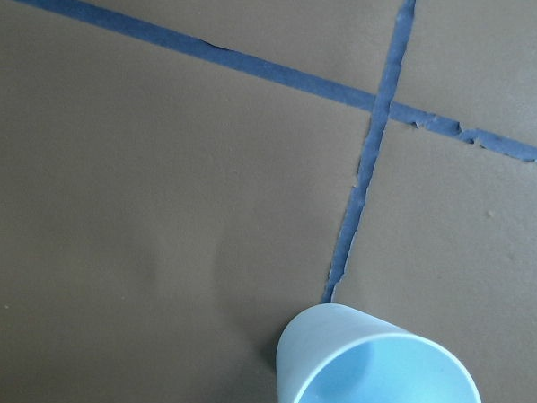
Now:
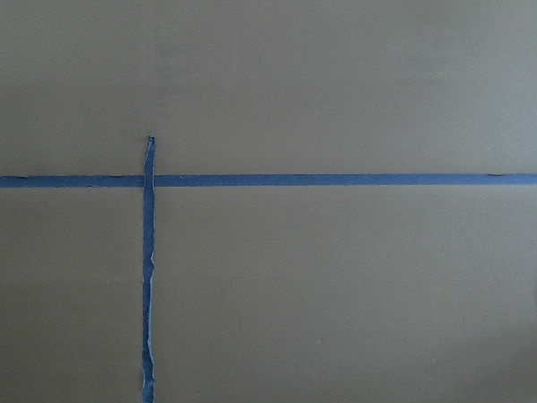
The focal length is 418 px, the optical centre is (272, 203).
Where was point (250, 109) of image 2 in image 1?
out of view
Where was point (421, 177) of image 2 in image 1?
[85, 8]
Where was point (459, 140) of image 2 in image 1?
out of view
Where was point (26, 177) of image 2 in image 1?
out of view
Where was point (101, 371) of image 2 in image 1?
out of view
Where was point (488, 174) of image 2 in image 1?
[203, 40]
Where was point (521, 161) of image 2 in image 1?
[267, 37]
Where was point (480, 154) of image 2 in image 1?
[201, 5]
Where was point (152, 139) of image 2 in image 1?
out of view
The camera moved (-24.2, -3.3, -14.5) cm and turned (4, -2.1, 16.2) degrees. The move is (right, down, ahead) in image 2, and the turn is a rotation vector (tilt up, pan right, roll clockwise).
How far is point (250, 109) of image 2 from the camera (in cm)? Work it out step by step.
Match in image 1: out of view, so can't triangulate
Depth ≈ 36.2 cm
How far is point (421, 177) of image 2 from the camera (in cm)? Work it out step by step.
Match in image 1: (85, 8)
Lens distortion: small
With the camera's turn undone = (85, 8) rotated by (-4, 2.1, -16.2) degrees = (67, 100)
Shift in x = 67 - 421 = -354 px
Pixels from centre = 67 - 272 = -205 px
Depth = (focal length × move right - pixels from centre × move ahead) / shift = (418 × (-24.2) - (-205) × (-14.5)) / (-354) = (-10115.6 - 2972.5) / (-354) = -13088.1 / (-354) = 37.0 cm
